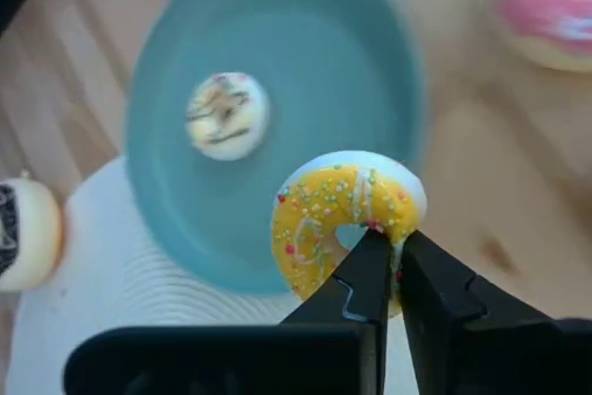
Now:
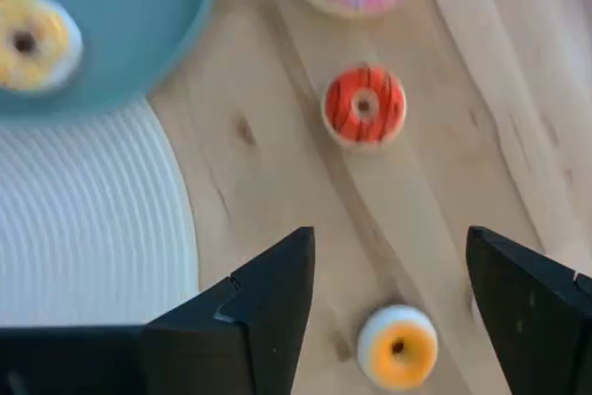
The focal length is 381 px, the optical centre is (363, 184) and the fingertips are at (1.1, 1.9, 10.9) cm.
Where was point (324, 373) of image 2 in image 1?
out of view
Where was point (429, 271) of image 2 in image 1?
out of view
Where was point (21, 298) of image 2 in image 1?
out of view
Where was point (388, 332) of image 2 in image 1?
out of view
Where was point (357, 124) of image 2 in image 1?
out of view
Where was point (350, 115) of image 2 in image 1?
out of view
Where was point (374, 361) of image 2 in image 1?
out of view
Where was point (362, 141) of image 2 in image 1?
out of view
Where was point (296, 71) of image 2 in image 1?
[547, 160]
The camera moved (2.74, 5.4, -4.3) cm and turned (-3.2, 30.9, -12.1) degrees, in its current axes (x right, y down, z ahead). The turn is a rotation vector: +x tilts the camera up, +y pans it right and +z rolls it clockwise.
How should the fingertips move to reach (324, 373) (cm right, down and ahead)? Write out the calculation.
Match in image 1: out of view, so can't triangulate
Depth ~ 23.3 cm
Right of the camera = (x - centre x) * depth / focal length = (324 - 363) * 23.3 / 381 = -2.4 cm
Down from the camera = (y - centre y) * depth / focal length = (373 - 184) * 23.3 / 381 = 11.6 cm
Offset = (right, down, depth) - fingertips = (-2.4, 11.6, 23.3) - (1.1, 1.9, 10.9) = (-3.5, 9.7, 12.4) cm
Between the fingers? no
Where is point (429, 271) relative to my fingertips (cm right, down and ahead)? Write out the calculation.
Match in image 1: out of view, so can't triangulate
Depth ~ 24.2 cm
Right of the camera = (x - centre x) * depth / focal length = (429 - 363) * 24.2 / 381 = 4.2 cm
Down from the camera = (y - centre y) * depth / focal length = (271 - 184) * 24.2 / 381 = 5.5 cm
Offset = (right, down, depth) - fingertips = (4.2, 5.5, 24.2) - (1.1, 1.9, 10.9) = (3.1, 3.6, 13.3) cm
Between the fingers? no
